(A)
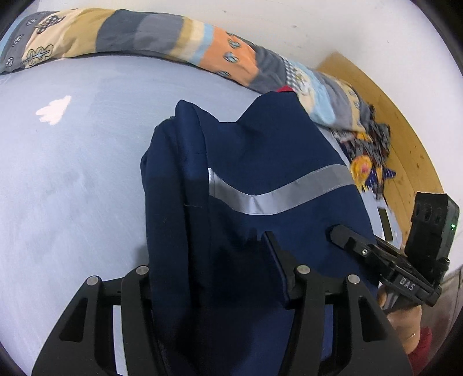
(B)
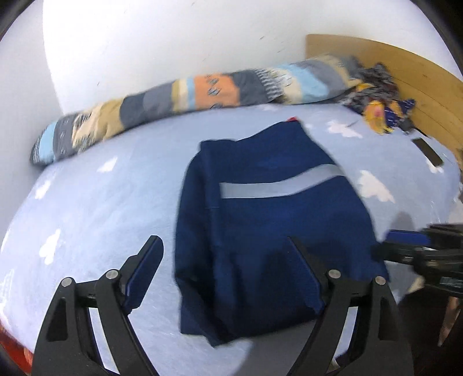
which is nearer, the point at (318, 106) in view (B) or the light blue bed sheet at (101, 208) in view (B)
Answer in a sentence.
The closer one is the light blue bed sheet at (101, 208) in view (B).
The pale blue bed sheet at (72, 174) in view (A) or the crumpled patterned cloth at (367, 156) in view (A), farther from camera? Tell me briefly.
Farther: the crumpled patterned cloth
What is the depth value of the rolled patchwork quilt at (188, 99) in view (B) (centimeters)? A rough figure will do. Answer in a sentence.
That's 60 cm.
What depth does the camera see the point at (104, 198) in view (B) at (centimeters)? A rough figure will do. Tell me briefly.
Approximately 33 cm.
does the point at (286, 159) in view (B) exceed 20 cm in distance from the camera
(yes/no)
Yes.
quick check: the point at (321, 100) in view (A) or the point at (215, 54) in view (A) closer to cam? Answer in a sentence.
The point at (215, 54) in view (A) is the nearer one.
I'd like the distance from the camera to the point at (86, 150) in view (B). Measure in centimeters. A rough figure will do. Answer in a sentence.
Its depth is about 59 cm.
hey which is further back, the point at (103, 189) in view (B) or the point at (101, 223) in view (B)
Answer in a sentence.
The point at (103, 189) in view (B) is the more distant one.
